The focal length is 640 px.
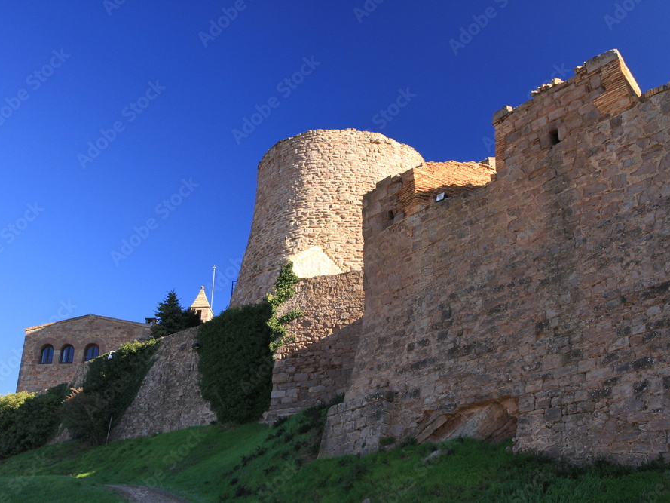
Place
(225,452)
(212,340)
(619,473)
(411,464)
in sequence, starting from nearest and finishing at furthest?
(619,473)
(411,464)
(225,452)
(212,340)

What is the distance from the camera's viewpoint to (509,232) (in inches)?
372

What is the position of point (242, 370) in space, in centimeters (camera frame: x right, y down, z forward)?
(-247, 318, 1712)

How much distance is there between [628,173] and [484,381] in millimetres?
3294

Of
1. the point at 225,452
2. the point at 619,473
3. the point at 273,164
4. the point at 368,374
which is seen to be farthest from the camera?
the point at 273,164

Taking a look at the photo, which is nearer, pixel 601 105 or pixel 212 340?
pixel 601 105

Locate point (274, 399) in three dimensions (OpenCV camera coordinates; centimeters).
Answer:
(-152, 372, 1619)

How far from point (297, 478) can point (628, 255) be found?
5.86m

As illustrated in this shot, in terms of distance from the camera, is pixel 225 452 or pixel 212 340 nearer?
pixel 225 452

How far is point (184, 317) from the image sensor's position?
77.5 feet

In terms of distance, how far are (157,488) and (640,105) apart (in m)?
11.8

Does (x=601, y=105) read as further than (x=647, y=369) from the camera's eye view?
Yes

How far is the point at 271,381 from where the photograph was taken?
16575 millimetres

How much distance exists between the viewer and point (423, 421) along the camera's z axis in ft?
30.8

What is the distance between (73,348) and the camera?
107ft

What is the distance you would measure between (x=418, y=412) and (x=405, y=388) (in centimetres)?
50

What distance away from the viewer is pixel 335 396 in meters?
14.6

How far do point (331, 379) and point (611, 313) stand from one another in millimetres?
9000

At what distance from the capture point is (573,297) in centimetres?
829

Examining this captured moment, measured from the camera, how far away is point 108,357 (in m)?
21.6

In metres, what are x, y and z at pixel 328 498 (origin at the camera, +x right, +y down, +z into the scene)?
(-0.08, 3.44, 8.97)

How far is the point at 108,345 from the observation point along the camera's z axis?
32698 millimetres

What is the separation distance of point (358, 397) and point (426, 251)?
2635 millimetres
